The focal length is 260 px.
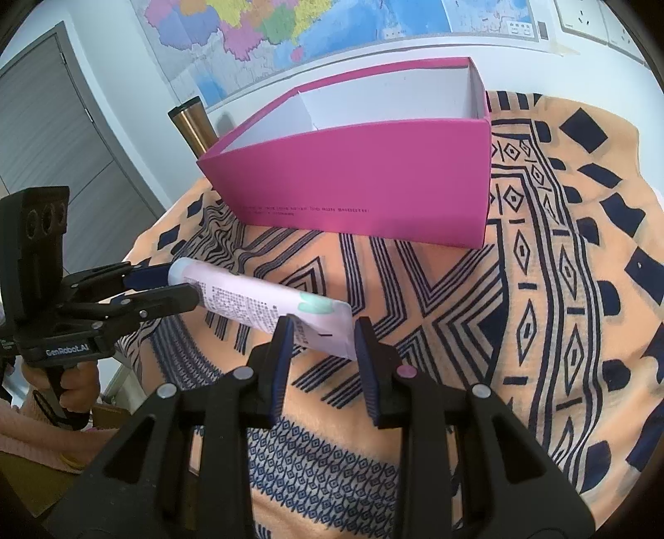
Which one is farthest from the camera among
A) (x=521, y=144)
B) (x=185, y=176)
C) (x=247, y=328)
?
(x=185, y=176)

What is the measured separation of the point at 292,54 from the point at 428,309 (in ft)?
1.571

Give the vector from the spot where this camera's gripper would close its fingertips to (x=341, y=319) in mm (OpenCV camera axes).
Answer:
(8, -8, -8)

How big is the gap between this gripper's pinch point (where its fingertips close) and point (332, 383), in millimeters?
46

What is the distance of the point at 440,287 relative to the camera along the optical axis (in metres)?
0.166

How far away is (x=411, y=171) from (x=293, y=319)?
0.383 feet

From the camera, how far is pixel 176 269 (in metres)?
0.169

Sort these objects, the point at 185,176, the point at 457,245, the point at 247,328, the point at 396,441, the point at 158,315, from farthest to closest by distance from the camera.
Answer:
the point at 185,176
the point at 247,328
the point at 457,245
the point at 158,315
the point at 396,441

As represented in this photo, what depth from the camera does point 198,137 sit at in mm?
480

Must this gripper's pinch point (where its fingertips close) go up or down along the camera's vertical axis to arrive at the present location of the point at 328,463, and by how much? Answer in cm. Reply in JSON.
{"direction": "down", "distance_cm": 7.9}

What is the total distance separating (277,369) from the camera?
0.082 m

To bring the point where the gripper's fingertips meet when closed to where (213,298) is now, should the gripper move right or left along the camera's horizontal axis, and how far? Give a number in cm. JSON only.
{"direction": "left", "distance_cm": 6.9}

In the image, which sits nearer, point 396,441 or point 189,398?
point 189,398

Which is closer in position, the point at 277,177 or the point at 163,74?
the point at 277,177

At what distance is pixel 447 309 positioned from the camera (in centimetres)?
15.3

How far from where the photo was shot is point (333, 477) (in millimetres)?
104

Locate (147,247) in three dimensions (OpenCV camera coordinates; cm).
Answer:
(-33.9, -2.5, 41.3)

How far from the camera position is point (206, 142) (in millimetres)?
498

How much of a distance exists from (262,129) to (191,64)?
0.444 metres

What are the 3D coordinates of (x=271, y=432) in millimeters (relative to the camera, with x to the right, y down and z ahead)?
(-32, 110, 134)

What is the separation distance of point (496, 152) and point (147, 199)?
1.574 meters

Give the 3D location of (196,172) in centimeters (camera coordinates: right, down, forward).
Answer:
(-50.6, -35.7, 90.3)

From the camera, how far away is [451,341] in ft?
0.451

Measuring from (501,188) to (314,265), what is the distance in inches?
8.02

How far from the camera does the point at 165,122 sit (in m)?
0.732

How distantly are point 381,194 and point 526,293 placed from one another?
129 millimetres

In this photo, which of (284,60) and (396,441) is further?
(284,60)
